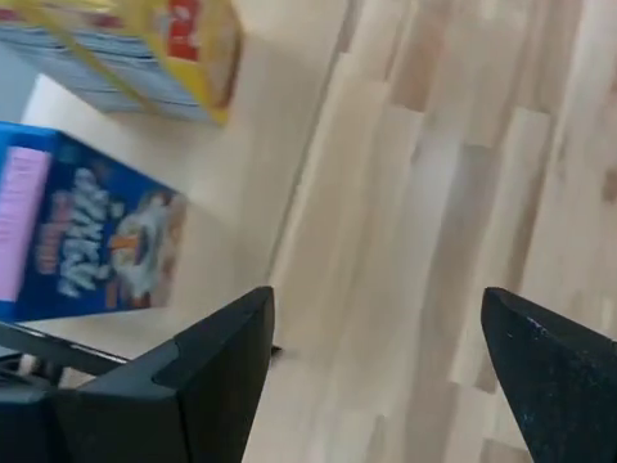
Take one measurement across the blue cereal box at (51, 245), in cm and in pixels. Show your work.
True size ≈ 6.8 cm
Opposite edges: (41, 318), (68, 136)
Apparent size = √((68 − 41)² + (318 − 136)²) = 184 px
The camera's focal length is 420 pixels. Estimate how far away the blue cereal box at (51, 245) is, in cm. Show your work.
Depth = focal length × true size ÷ apparent size = 420 × 6.8 ÷ 184 = 15.5 cm
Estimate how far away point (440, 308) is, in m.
0.399
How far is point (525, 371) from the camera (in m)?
0.086
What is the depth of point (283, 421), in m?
0.392
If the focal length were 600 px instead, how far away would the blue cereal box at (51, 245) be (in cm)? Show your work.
Depth = focal length × true size ÷ apparent size = 600 × 6.8 ÷ 184 = 22.2 cm
